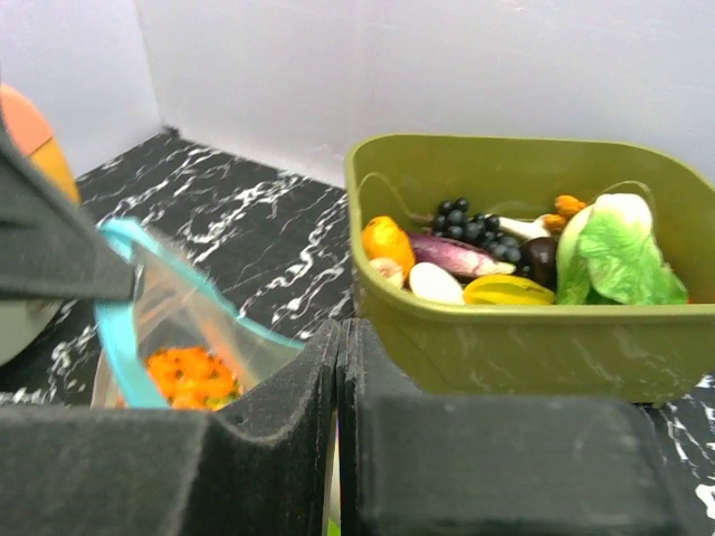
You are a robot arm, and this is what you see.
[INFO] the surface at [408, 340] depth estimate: 374 mm
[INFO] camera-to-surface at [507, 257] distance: 535 mm
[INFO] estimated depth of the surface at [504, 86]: 591 mm
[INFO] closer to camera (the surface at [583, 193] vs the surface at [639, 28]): the surface at [639, 28]
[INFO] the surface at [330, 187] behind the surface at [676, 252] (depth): 231 mm
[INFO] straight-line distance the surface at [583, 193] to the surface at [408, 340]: 352 mm
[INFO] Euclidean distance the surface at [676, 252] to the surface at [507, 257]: 188 mm
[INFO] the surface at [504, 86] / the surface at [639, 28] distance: 151 mm
